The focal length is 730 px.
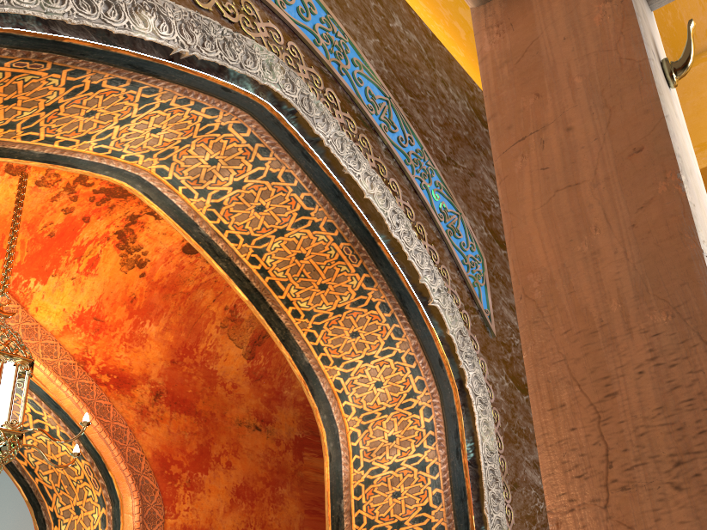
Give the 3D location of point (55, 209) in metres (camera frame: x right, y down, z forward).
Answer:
(-2.21, -0.40, 6.23)

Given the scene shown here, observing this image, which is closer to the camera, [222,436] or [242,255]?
[242,255]

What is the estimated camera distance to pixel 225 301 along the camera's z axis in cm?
746

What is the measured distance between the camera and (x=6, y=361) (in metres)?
4.86

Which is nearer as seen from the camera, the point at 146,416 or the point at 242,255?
the point at 242,255

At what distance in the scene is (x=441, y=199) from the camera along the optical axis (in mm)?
5562

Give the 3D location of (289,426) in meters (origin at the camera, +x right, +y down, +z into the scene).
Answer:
(-0.65, 1.77, 8.21)

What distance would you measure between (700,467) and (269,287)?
14.7 feet

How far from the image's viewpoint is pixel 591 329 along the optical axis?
0.86 meters

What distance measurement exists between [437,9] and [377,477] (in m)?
4.12

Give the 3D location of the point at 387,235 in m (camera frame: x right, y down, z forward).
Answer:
(0.22, -0.18, 4.71)

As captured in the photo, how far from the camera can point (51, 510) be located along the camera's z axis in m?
6.87

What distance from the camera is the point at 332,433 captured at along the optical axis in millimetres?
5266

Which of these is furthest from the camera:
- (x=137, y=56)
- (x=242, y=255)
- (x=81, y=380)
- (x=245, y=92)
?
(x=81, y=380)

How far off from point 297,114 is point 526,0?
329 centimetres

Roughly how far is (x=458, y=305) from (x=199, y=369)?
323 centimetres

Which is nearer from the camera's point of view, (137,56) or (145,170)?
(137,56)

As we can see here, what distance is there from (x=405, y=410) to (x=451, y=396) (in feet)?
1.19

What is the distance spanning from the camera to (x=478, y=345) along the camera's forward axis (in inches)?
205

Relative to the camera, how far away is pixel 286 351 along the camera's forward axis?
5317mm

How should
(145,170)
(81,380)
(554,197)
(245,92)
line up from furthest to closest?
(81,380) → (145,170) → (245,92) → (554,197)

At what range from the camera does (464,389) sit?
481 centimetres

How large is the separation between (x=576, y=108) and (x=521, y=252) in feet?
0.73
